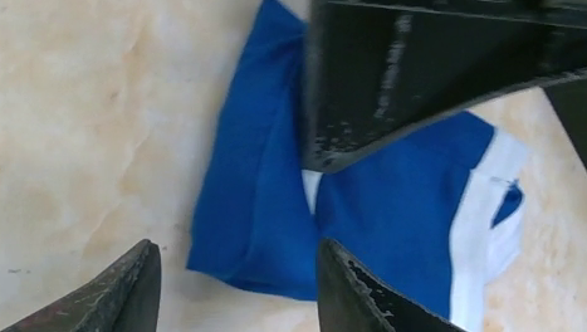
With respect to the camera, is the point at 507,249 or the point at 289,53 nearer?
the point at 289,53

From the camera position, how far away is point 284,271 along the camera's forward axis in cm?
17.8

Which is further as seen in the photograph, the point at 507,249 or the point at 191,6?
the point at 507,249

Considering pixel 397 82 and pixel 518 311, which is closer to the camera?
pixel 397 82

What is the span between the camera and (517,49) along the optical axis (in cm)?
14.9

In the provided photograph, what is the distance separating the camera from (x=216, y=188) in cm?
17.0

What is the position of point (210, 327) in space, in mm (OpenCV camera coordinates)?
(-30, 58, 191)

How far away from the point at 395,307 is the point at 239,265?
0.077 meters

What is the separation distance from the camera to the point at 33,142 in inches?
6.03

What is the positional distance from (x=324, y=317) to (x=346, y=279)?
27mm

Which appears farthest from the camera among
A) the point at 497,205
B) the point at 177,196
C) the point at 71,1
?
the point at 497,205

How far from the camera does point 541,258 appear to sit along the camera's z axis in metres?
0.334

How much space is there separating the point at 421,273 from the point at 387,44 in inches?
4.47

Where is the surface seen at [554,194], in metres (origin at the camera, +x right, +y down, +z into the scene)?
(0.159, 0.018, 0.343)

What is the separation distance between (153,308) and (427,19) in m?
0.102

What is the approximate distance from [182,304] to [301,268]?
0.043 m

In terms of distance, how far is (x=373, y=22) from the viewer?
0.483 ft

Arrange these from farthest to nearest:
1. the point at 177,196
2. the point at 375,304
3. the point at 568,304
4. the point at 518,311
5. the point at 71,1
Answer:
1. the point at 568,304
2. the point at 518,311
3. the point at 177,196
4. the point at 71,1
5. the point at 375,304

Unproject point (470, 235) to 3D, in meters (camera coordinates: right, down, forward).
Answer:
(0.077, 0.031, 0.243)

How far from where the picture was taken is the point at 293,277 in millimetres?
180

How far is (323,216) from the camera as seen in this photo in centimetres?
20.6

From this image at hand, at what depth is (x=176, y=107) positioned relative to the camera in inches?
7.18

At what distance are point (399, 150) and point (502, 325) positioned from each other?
0.147 m
